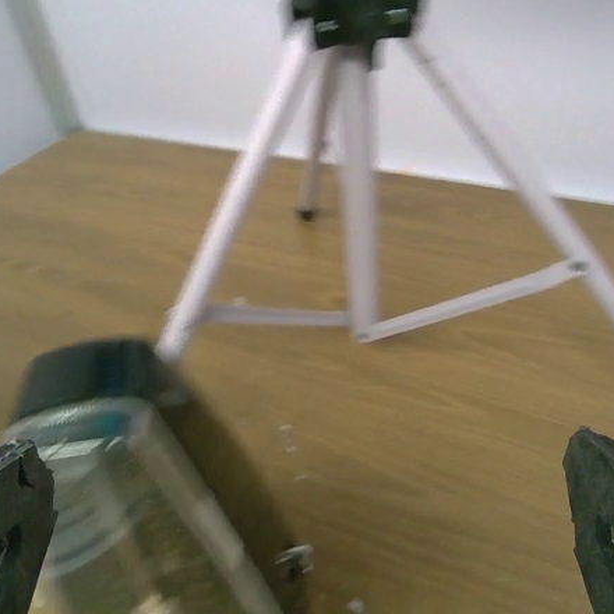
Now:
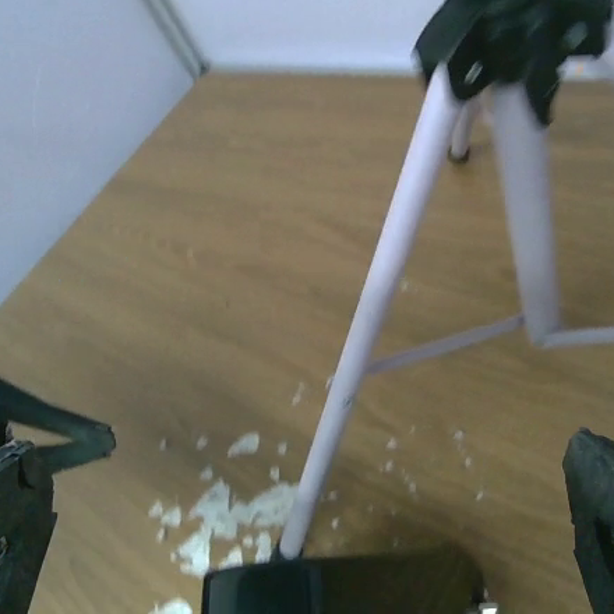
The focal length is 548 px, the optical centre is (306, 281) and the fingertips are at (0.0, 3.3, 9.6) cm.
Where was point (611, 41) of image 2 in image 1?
[419, 30]
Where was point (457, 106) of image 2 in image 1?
[314, 52]
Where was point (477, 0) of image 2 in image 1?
out of view
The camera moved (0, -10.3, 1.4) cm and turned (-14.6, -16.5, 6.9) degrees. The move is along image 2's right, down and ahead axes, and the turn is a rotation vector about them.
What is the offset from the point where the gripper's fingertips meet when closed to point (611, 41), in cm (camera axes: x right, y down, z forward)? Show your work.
In image 1: (419, 30)
Lens distortion: small
Corrected for the turn = (419, 30) rotated by (14.6, 16.5, -6.9) degrees = (588, -239)
Parallax in y = -239 - 41 = -280 px
Pixels from centre = -239 - 281 = -520 px
Depth = (focal length * move down - pixels from centre * move ahead) / parallax = (548 * (-10.3) - (-520) * 1.4) / (-280) = (-5644.4 - (-728)) / (-280) = -4916.4 / (-280) = 17.6 cm
Right of the camera ≈ 10.0 cm
Down from the camera ≈ -7.8 cm
From the fingertips = (right, down, depth) - fingertips = (10.0, -7.8, 17.6) - (0.0, 3.3, 9.6) = (10.0, -11.1, 8.0) cm
Between the fingers? no
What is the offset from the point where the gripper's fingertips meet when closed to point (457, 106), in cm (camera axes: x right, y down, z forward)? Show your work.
In image 1: (314, 52)
Lens distortion: small
Corrected for the turn = (314, 52) rotated by (14.6, 16.5, -6.9) degrees = (449, -162)
Parallax in y = -162 - 106 = -268 px
Pixels from centre = -162 - 281 = -443 px
Depth = (focal length * move down - pixels from centre * move ahead) / parallax = (548 * (-10.3) - (-443) * 1.4) / (-268) = (-5644.4 - (-620.2)) / (-268) = -5024.2 / (-268) = 18.7 cm
Right of the camera = (x - centre x) * depth / focal length = (457 - 306) * 18.7 / 548 = 5.2 cm
Down from the camera = (y - centre y) * depth / focal length = (106 - 281) * 18.7 / 548 = -6.0 cm
From the fingertips = (right, down, depth) - fingertips = (5.2, -6.0, 18.7) - (0.0, 3.3, 9.6) = (5.2, -9.3, 9.1) cm
Between the fingers? no
